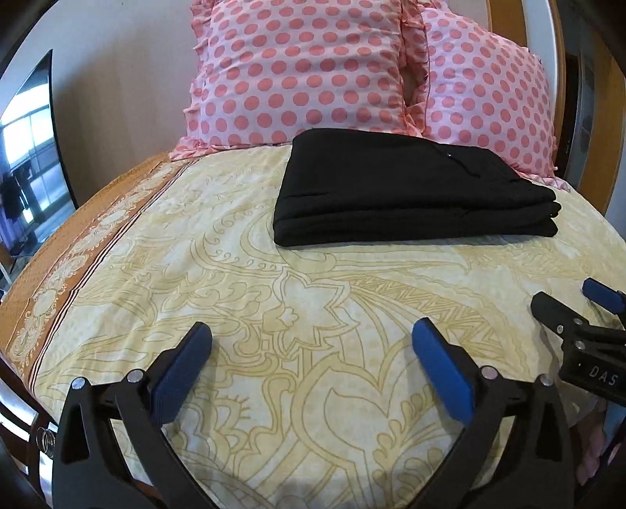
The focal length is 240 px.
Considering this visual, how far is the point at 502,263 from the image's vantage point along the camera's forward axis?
0.150 metres

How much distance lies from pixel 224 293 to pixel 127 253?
0.119 meters

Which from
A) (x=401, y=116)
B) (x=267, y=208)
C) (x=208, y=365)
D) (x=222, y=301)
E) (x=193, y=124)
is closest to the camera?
(x=208, y=365)

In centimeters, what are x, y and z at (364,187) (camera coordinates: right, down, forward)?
(4.3, -5.7, 19.4)

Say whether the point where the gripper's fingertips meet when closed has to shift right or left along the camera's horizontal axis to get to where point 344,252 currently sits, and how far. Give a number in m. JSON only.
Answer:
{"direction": "right", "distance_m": 0.022}

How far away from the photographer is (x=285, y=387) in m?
0.095

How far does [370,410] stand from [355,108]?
43.2 centimetres

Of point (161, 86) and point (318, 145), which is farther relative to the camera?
point (161, 86)

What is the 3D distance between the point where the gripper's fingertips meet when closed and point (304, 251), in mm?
51

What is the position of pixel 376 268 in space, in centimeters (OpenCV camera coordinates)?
(4.1, 0.8, 15.1)

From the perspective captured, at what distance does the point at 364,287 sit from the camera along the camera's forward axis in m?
0.139

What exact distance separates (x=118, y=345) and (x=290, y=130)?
1.329ft

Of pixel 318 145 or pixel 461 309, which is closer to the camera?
pixel 461 309

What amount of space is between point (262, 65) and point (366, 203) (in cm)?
37.2

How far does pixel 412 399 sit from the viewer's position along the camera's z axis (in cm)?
8.6

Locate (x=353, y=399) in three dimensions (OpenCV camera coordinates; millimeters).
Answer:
(17, 61, 89)

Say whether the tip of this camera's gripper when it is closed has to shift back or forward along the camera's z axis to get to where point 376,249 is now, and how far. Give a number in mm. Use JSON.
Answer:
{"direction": "forward", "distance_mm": 35}

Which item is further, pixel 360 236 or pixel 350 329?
pixel 360 236

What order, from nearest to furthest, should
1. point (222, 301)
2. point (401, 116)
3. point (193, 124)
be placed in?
point (222, 301)
point (401, 116)
point (193, 124)

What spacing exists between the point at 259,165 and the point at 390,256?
23.5 centimetres

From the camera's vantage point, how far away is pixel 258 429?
79 millimetres

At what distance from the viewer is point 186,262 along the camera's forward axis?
158 millimetres

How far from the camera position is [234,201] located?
230 mm

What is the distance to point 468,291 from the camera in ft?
0.429

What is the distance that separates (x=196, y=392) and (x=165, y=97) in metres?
0.682

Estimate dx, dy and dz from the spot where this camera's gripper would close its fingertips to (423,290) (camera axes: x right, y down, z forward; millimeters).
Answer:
(67, -14, 4)

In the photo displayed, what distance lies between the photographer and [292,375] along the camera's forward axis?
9.9 cm
